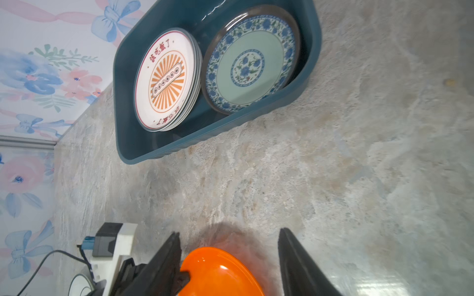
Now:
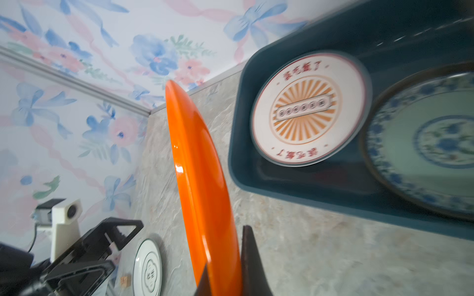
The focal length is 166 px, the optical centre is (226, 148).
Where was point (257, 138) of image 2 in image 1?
[141, 118]
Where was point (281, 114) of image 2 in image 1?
[155, 91]
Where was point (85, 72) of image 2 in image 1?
out of view
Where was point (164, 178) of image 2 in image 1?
[82, 203]
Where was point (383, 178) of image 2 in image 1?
[219, 108]
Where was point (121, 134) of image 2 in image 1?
[18, 178]
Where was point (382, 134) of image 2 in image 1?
[215, 79]
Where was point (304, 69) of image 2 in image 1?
[162, 48]
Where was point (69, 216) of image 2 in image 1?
moved
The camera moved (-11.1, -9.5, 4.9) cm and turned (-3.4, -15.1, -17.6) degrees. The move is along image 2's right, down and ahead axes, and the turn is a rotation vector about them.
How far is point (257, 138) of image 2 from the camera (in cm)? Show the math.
In image 1: (141, 118)
Lens distortion: small
Corrected for the turn = (141, 118) rotated by (3.4, 15.1, 17.6) degrees = (202, 94)
Disparity in x = 202 - 257 = -55 px
Pixels from centre = 202 - 226 = -24 px
Depth = (focal length * move right - pixels from centre * move ahead) / disparity = (166 * (-11.1) - (-24) * 4.9) / (-55) = (-1842.6 - (-117.6)) / (-55) = -1725 / (-55) = 31.4 cm
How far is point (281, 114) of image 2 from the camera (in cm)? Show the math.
In image 1: (155, 91)
Lens distortion: small
Corrected for the turn = (155, 91) rotated by (3.4, 15.1, 17.6) degrees = (222, 72)
Disparity in x = 222 - 281 = -59 px
Pixels from centre = 222 - 226 = -4 px
Depth = (focal length * move right - pixels from centre * move ahead) / disparity = (166 * (-11.1) - (-4) * 4.9) / (-59) = (-1842.6 - (-19.6)) / (-59) = -1823 / (-59) = 30.9 cm
